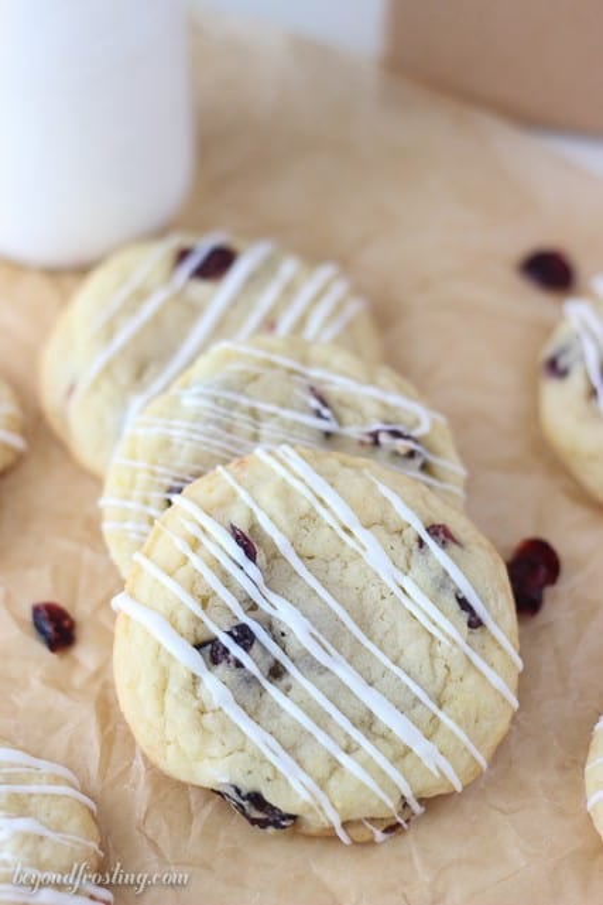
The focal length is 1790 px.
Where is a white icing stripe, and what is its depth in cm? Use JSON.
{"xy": [345, 614], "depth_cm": 32.9}
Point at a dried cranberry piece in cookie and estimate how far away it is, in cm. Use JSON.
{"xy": [256, 809], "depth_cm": 32.2}
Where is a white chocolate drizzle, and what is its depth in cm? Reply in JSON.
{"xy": [308, 637], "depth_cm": 32.4}
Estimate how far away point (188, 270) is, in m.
0.405
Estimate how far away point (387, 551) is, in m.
0.335
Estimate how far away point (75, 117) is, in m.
0.395
